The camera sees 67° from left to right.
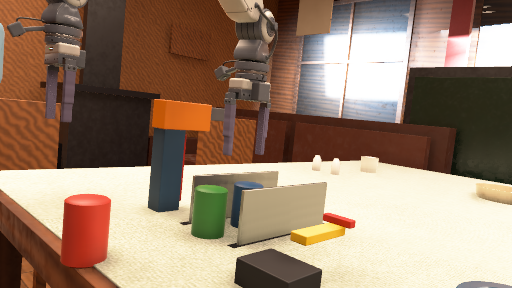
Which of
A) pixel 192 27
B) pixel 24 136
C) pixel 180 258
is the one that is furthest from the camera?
pixel 192 27

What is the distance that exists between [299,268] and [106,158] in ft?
9.214

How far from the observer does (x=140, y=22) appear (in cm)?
373.3

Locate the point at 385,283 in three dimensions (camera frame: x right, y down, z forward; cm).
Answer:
(18.8, 20.2, 55.8)

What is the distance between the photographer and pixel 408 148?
8.103ft

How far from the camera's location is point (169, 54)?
4.003 m

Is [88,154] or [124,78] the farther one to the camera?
[124,78]

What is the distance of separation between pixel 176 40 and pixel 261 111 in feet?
11.233

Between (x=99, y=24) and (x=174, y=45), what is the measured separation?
101.8 cm

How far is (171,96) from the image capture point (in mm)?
4083

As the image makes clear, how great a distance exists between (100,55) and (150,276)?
2.920m

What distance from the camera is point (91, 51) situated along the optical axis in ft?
9.872

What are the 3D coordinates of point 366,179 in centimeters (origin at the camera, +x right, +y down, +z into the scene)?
(46.7, 15.0, 162.7)

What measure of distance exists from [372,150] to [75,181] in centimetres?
206.5

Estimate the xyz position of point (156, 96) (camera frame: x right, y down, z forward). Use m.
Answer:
(-0.828, -0.395, 3.205)

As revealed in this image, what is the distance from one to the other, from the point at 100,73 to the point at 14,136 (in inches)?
62.57

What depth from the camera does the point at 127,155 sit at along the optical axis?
3.140m

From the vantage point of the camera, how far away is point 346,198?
3.827 feet

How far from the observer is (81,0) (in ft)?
2.473

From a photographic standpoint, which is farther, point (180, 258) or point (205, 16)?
point (205, 16)

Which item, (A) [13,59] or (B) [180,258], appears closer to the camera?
(B) [180,258]

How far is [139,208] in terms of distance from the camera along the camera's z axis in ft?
2.698

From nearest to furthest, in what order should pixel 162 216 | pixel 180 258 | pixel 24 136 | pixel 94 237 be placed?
pixel 94 237
pixel 180 258
pixel 162 216
pixel 24 136
